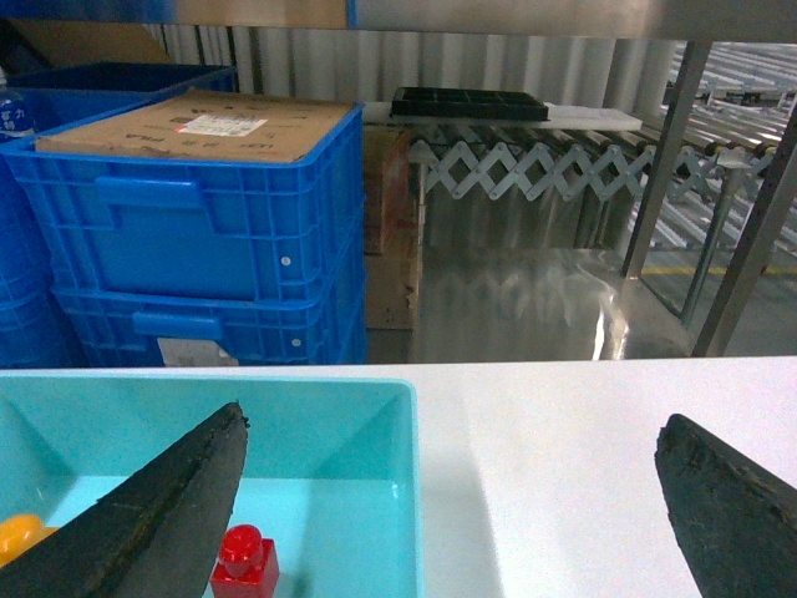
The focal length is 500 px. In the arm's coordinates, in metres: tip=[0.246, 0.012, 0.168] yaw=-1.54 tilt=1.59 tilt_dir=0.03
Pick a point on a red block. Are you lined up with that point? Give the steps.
Red block: at (247, 567)
Where the gripper would land if lowered vertically: below the image
Gap right in the image ≈ -0.099 m
Gap up in the image ≈ 0.105 m
Image right, in the arm's axes = (cos(yaw), sin(yaw)) = (cos(-1.54), sin(-1.54)) = (0.031, -1.000)
Image up, in the arm's axes = (-sin(yaw), cos(yaw)) = (1.000, 0.031)
Move = gap right · image right + gap up · image up = -0.099 · (0.031, -1.000) + 0.105 · (1.000, 0.031) = (0.102, 0.102) m
Goal = tip + move = (0.246, 0.012) + (0.102, 0.102) = (0.348, 0.114) m
Length of the move = √(0.102² + 0.102²) = 0.144 m
Lined up (within 0.02 m)? 0.144 ≥ 0.02, so no
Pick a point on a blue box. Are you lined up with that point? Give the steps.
Blue box: at (330, 482)
Where the gripper would land if lowered vertically: below the image
Gap right in the image ≈ -0.067 m
Gap up in the image ≈ 0.208 m
Image right, in the arm's axes = (cos(yaw), sin(yaw)) = (cos(-1.54), sin(-1.54)) = (0.031, -1.000)
Image up, in the arm's axes = (-sin(yaw), cos(yaw)) = (1.000, 0.031)
Move = gap right · image right + gap up · image up = -0.067 · (0.031, -1.000) + 0.208 · (1.000, 0.031) = (0.206, 0.073) m
Goal = tip + move = (0.246, 0.012) + (0.206, 0.073) = (0.452, 0.085) m
Length of the move = √(0.206² + 0.073²) = 0.219 m
Lined up (within 0.02 m)? 0.219 ≥ 0.02, so no
